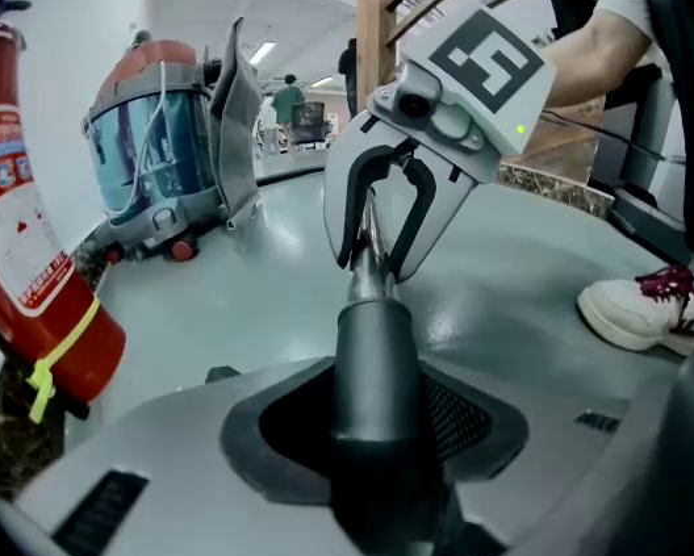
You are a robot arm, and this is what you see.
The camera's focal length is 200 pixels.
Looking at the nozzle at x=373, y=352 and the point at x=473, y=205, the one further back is the point at x=473, y=205.
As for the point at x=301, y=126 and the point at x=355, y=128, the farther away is the point at x=301, y=126.
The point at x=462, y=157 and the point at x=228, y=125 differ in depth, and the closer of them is the point at x=462, y=157.
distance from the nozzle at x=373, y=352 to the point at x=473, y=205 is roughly 56.0 centimetres
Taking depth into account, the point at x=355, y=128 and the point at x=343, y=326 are 13.3 centimetres apart.
